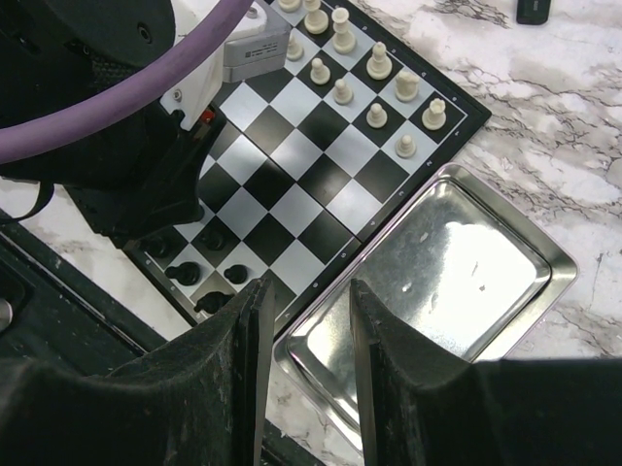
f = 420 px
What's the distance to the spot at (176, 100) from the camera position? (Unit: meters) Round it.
Looks like 0.22 meters.
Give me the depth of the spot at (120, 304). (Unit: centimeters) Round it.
Depth: 37 centimeters.
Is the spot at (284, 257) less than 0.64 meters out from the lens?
Yes
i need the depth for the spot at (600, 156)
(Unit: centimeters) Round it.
32 centimeters from the camera.
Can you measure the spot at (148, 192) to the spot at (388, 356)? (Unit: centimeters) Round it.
Approximately 19 centimeters.
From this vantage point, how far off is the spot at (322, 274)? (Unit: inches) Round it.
Maybe 13 inches.
